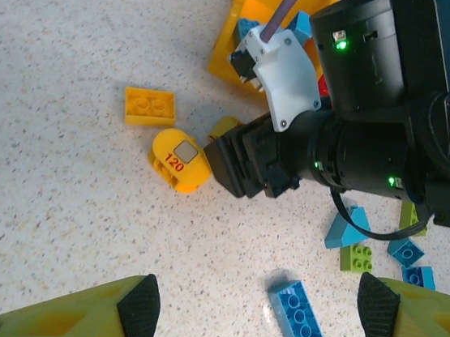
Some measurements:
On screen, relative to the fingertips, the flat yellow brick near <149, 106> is higher.
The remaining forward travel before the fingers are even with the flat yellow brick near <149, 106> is 0.244 meters.
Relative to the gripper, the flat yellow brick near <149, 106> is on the left.
